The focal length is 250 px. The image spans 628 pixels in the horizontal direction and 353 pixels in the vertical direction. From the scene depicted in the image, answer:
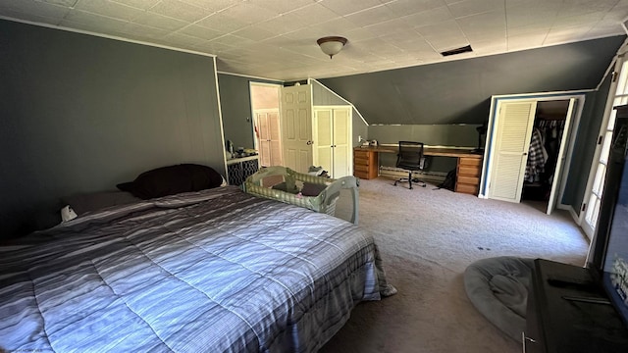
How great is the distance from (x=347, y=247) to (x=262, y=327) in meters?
0.74

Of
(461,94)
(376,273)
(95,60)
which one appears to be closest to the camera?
(376,273)

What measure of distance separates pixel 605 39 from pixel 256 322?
176 inches

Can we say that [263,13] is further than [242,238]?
Yes

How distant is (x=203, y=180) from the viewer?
110 inches

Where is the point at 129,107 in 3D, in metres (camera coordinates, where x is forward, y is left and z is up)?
(2.62, 1.94, 0.73)

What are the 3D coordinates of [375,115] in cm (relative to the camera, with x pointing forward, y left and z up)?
(579, -142, 142)

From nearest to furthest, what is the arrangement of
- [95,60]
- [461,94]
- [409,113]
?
[95,60] → [461,94] → [409,113]

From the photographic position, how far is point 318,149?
5176 mm

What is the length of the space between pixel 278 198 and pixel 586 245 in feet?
11.0

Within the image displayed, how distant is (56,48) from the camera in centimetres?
218

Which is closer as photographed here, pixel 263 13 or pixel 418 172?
pixel 263 13

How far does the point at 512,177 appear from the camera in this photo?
394cm

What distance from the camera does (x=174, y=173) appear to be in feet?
8.80

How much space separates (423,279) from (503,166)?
2924 mm

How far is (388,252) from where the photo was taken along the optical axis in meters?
2.67

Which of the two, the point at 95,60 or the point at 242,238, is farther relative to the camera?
the point at 95,60

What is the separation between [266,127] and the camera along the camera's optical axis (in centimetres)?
655

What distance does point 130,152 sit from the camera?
2.66 metres

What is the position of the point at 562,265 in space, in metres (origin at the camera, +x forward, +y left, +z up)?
(1.29, -1.29, -0.46)

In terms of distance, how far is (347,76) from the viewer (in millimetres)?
4875

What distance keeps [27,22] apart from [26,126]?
0.84 m

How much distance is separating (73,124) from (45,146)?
282mm
